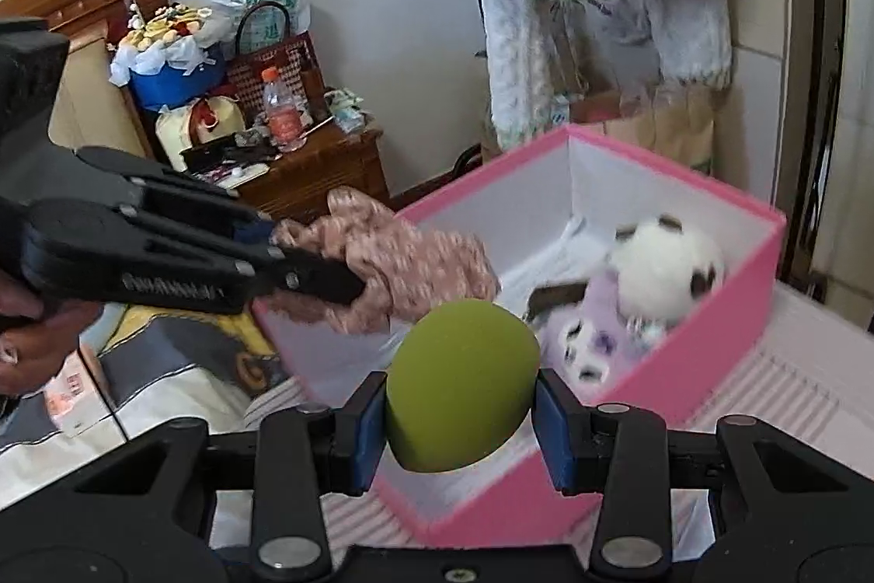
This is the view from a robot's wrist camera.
**Estimate how far from the lens the purple plush is.**
The distance between the lens and the purple plush is 0.358 m.

**Planning a pinch grasp on the green ball: how wide is it?**
From the image, the width of the green ball is estimated at 0.035 m.

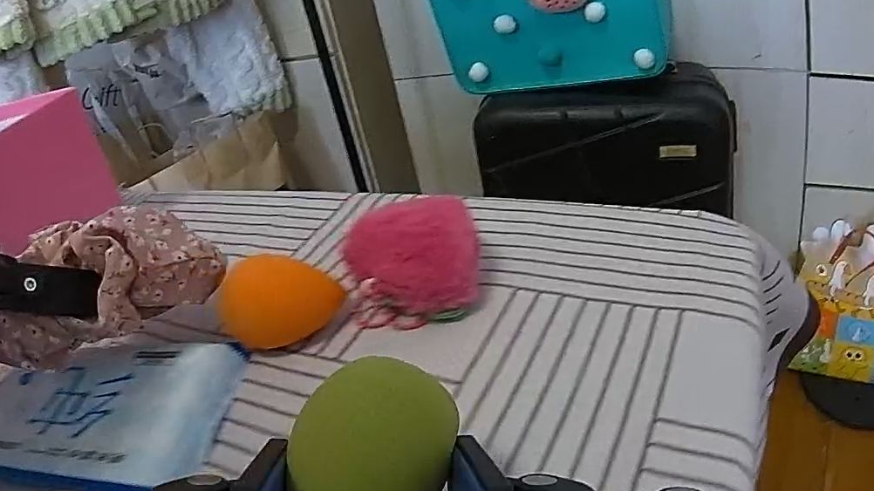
**Estimate how far from the lens the fuzzy pink pom-pom @ column 417, row 248 is.**
The distance between the lens and the fuzzy pink pom-pom @ column 417, row 248 is 0.256 m.

**Planning a pinch grasp on the fuzzy pink pom-pom @ column 417, row 248: how wide is it?**
From the image, the width of the fuzzy pink pom-pom @ column 417, row 248 is estimated at 0.055 m.

